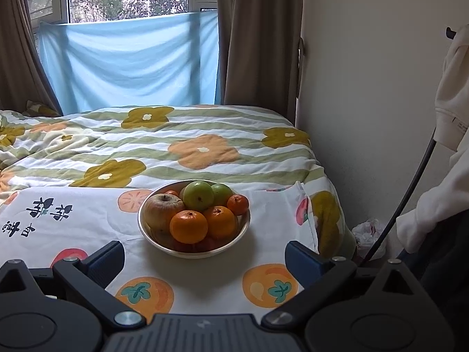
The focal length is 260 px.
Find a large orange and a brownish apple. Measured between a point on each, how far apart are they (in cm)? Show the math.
Large orange: pixel (188, 227), depth ≈ 38.4 cm
Brownish apple: pixel (163, 210), depth ≈ 41.7 cm
Offset across the image ≈ 4.9 cm
Depth offset = 41.7 − 38.4 = 3.3 cm
Distance = √(offset across the image² + depth offset²) = √(4.9² + 3.3²) = 5.9 cm
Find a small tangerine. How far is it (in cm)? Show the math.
Pixel: (237, 204)
Edges: (230, 196), (246, 211)
Span in pixels = √((246 − 230)² + (211 − 196)²) = 22 px
Physical span ≈ 3.9 cm
Depth = focal length × physical span / span in pixels = 260 × 3.9 / 22 = 46.1 cm
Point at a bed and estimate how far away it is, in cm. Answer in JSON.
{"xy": [164, 139], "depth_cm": 115.4}
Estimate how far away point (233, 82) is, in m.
1.532
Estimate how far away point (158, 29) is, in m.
1.465
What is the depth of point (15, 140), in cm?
113.3
